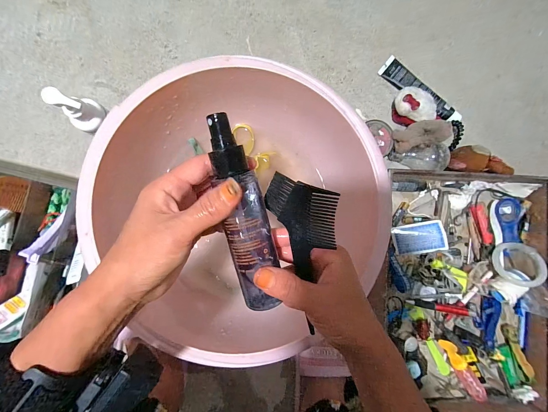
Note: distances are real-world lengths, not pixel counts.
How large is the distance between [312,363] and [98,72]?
593mm

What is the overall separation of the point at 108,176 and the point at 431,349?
1.969 ft

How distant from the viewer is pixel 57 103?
0.30 metres

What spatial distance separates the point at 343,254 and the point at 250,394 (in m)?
0.39

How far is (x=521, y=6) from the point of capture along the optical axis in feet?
1.76

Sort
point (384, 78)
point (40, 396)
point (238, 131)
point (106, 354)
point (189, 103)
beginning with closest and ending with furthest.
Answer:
point (40, 396) → point (106, 354) → point (189, 103) → point (238, 131) → point (384, 78)

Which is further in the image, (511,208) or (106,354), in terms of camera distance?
(511,208)

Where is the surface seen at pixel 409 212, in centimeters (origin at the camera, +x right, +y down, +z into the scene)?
(25.2, 1.2, 48.5)

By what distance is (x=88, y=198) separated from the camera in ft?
0.97

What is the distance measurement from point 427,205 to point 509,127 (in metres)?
0.23

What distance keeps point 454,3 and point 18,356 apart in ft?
2.63

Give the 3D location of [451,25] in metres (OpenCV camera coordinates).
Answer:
(0.350, -0.356, 0.515)

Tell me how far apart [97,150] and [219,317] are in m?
0.27

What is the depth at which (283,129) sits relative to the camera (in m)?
0.43

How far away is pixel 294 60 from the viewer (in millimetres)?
481

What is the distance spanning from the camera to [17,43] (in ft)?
1.41

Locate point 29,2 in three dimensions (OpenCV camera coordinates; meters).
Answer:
(-0.402, -0.334, 0.427)

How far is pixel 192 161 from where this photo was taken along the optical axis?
0.20 meters

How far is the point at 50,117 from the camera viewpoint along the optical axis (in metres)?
0.43

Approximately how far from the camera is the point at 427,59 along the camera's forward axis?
0.50 m

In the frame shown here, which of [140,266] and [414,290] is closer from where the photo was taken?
[140,266]

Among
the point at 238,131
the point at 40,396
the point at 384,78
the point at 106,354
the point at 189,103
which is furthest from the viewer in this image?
the point at 384,78

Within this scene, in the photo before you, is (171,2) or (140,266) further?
(171,2)
